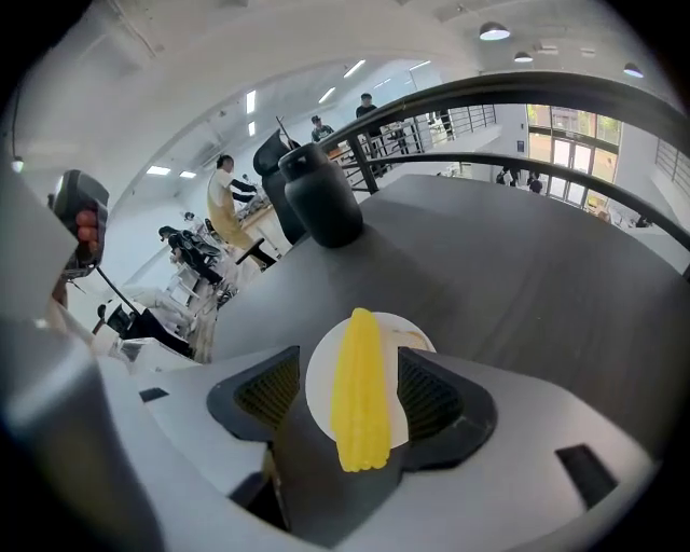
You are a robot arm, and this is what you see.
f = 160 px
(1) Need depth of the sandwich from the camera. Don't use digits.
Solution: Sandwich not visible.
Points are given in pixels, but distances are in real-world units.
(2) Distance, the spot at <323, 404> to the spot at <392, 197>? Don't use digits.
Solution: Forty-six centimetres.
